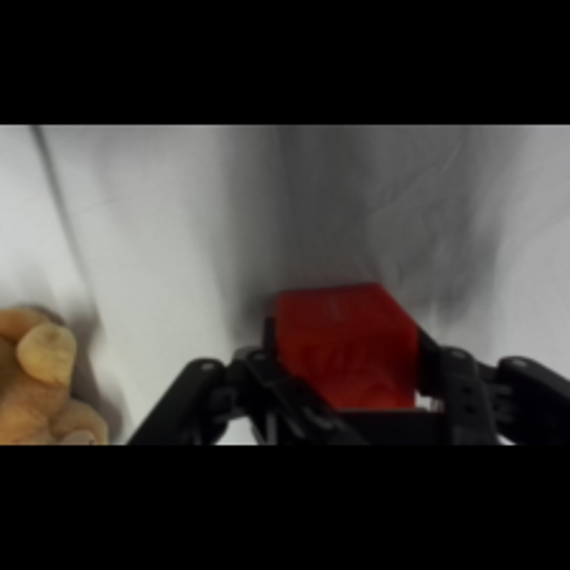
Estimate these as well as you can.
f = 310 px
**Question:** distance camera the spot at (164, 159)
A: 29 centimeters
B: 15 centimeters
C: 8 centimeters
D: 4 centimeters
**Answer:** B

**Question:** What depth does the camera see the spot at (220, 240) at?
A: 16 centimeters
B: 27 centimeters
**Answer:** A

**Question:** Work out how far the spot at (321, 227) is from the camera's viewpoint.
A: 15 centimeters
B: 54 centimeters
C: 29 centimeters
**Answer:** A

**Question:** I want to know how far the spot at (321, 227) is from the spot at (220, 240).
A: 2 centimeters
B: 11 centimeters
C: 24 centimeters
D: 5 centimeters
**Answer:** D

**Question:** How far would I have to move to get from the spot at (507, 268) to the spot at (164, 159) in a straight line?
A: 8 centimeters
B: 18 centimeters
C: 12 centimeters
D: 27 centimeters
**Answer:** B

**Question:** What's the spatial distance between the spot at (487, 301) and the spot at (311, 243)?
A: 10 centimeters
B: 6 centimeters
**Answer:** A

